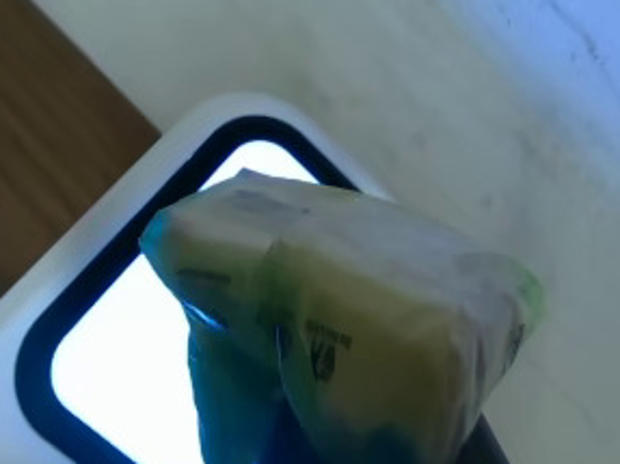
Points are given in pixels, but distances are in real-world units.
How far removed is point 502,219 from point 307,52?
7.9 cm

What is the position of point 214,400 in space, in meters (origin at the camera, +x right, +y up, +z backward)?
(-0.013, -0.023, -0.101)

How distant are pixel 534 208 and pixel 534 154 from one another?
0.02m

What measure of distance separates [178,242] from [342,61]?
0.13 metres

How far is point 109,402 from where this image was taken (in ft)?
0.47

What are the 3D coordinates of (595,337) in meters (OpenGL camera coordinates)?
(0.094, -0.035, -0.227)

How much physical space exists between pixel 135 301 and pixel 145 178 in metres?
0.03

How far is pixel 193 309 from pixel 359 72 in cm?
12.8

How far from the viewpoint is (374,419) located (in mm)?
74

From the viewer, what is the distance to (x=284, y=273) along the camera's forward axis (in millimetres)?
85

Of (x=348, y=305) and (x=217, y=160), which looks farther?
(x=217, y=160)

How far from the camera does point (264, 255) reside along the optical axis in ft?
0.29

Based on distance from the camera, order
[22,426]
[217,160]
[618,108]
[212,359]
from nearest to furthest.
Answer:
[212,359] → [22,426] → [217,160] → [618,108]

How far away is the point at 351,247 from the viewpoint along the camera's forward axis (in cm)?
8.6

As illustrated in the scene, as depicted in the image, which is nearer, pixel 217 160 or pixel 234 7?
pixel 217 160

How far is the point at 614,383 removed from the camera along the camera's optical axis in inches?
9.23

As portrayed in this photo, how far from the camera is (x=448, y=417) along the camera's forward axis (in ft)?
0.23

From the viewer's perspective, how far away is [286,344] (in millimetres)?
83

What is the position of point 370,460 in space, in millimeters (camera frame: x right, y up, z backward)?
(6, -23, -72)

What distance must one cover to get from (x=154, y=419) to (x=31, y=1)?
0.568 ft

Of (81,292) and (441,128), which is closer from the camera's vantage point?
(81,292)

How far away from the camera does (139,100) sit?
0.830 ft

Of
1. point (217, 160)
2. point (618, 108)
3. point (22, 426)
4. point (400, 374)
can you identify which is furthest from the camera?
point (618, 108)
